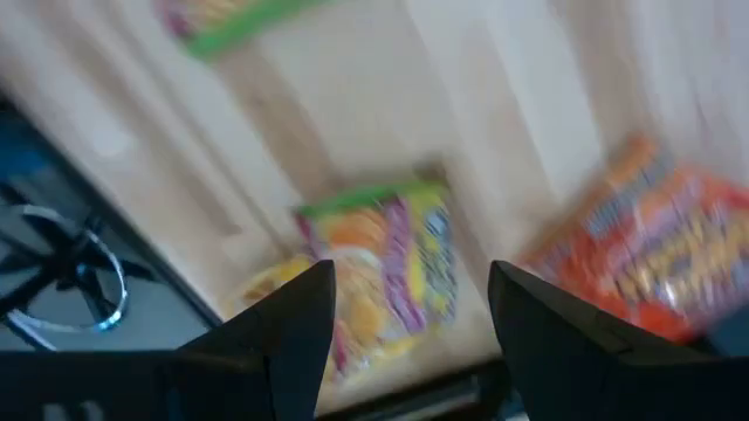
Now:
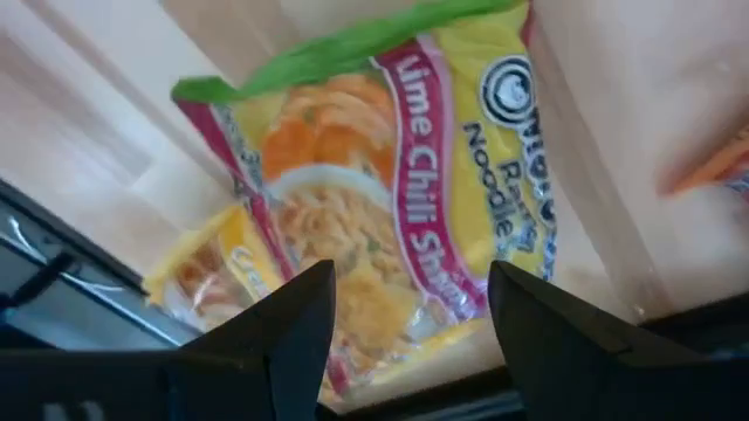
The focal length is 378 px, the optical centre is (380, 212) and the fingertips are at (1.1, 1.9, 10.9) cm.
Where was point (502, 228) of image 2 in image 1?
[429, 281]
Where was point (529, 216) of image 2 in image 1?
[442, 277]
